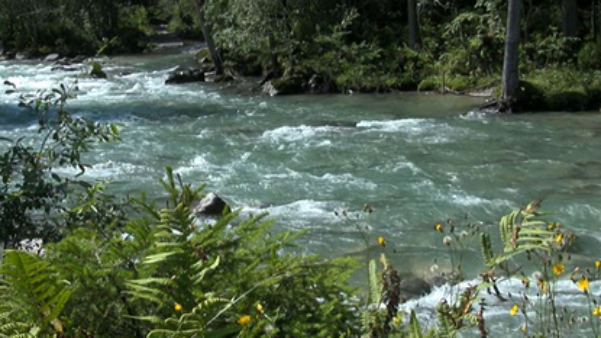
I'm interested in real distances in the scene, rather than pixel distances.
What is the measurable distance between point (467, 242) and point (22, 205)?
5.70 meters

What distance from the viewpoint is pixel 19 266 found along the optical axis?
2.12m

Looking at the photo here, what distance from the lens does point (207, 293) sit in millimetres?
2518

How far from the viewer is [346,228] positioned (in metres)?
11.4

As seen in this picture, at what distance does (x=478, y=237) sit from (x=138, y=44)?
1129 inches

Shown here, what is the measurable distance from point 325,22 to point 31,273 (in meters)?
25.5

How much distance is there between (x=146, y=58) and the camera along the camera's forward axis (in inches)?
1331

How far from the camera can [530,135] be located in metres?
17.1

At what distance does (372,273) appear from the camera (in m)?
2.63

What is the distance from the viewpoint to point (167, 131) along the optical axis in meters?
19.1

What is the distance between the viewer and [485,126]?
1811 centimetres

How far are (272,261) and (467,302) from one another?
0.80 meters

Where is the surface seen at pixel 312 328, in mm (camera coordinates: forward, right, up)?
(2867, 41, -566)

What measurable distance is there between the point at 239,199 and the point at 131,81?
608 inches

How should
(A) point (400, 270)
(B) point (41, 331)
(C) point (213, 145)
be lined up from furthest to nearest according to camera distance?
(C) point (213, 145)
(A) point (400, 270)
(B) point (41, 331)

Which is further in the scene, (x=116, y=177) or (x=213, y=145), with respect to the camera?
(x=213, y=145)

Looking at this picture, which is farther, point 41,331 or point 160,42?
point 160,42

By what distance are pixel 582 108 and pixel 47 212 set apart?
1540 cm

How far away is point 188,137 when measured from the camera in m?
18.3

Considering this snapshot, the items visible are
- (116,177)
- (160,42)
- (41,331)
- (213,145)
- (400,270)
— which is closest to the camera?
(41,331)

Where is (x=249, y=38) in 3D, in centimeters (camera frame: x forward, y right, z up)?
(2558, -162, 416)

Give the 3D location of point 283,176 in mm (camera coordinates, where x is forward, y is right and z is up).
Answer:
(14477, -315, -130)

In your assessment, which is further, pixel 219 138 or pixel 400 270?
pixel 219 138
